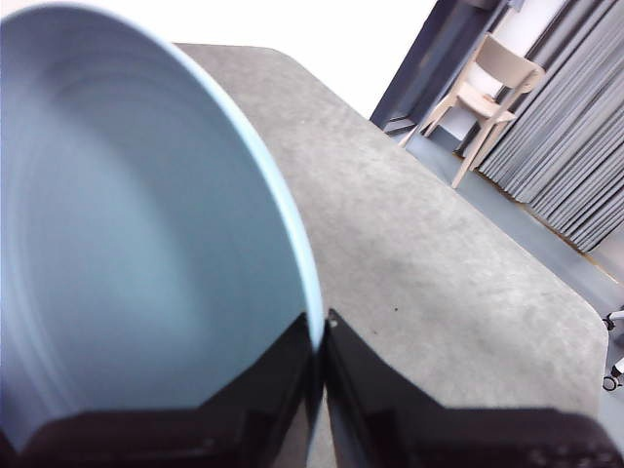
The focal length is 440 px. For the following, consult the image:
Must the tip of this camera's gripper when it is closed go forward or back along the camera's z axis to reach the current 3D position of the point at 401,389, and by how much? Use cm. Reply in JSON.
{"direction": "back", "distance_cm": 4.8}

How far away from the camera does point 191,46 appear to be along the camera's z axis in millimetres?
722

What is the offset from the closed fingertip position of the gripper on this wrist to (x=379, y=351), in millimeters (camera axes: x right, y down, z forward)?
(59, 88, 300)

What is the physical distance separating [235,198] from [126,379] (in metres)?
0.093

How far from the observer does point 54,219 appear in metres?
0.179

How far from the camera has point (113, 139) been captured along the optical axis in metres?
0.161

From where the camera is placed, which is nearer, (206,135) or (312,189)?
(206,135)

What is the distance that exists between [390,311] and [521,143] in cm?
289.1

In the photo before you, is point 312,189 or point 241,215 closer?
point 241,215

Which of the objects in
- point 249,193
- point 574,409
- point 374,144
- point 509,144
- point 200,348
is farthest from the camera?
point 509,144

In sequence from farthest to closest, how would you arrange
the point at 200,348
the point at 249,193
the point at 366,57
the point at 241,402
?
the point at 366,57 > the point at 200,348 > the point at 249,193 > the point at 241,402

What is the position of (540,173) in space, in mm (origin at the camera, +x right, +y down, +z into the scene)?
(1467, -409, 2953)

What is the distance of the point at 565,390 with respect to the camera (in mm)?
528

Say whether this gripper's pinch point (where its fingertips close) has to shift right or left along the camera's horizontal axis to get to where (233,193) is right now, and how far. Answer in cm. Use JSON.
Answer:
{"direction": "left", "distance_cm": 2.8}

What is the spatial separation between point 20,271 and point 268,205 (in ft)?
0.414

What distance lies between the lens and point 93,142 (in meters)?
0.165

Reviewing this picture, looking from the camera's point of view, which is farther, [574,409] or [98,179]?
[574,409]

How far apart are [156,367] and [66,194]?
0.076m

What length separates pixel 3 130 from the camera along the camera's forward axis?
6.77 inches

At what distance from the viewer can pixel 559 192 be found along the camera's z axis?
2.916 metres

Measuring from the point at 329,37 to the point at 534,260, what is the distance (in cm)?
66.6

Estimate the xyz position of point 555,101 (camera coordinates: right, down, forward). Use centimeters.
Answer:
(148.4, -83.6, 280.3)

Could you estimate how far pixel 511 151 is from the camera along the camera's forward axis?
3.027m

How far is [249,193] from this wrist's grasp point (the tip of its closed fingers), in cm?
4.6

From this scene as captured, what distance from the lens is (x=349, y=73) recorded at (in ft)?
3.981

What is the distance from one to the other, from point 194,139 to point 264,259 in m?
0.046

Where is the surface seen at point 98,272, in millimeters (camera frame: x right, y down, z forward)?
(-88, 15, 177)
